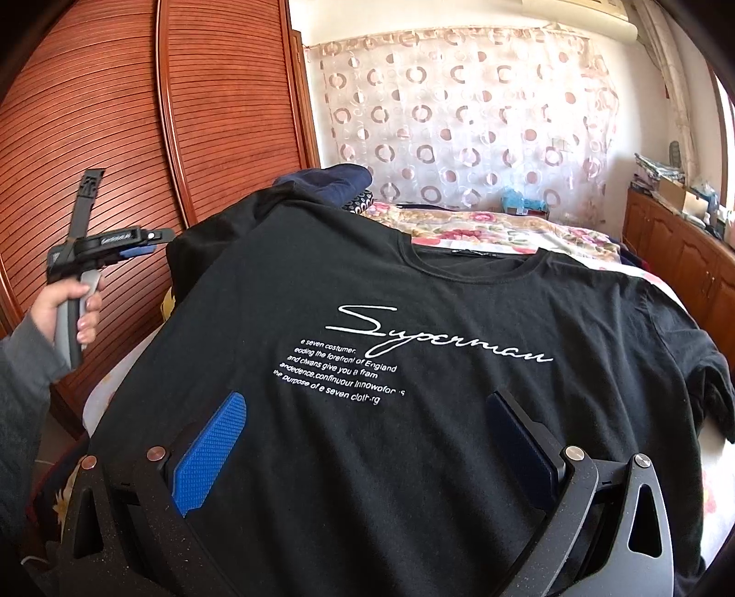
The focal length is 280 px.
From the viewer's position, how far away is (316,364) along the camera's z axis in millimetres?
236

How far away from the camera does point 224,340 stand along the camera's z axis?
0.274 m

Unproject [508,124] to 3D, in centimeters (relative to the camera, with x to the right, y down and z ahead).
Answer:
(93.6, -123.4, 139.1)

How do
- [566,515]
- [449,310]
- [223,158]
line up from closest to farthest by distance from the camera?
[566,515] < [449,310] < [223,158]

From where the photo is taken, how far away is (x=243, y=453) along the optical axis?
0.549 ft

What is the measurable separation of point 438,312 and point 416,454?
0.152 metres

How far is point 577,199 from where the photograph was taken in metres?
1.431

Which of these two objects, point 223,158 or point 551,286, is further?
point 223,158

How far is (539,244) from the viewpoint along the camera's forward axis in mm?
952

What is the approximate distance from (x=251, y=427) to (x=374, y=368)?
4.21 inches

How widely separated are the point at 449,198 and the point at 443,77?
36.02 inches

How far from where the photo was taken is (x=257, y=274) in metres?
0.319

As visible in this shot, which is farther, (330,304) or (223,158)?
(223,158)

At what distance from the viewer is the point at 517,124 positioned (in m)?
1.365

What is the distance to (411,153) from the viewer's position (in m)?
1.805

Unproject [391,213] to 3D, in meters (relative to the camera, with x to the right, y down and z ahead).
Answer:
(0.123, -0.486, 1.341)

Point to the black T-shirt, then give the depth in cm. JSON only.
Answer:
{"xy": [414, 322], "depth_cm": 26.7}

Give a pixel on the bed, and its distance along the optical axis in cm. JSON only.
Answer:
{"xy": [506, 230], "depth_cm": 108.2}

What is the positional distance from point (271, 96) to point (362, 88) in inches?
41.43
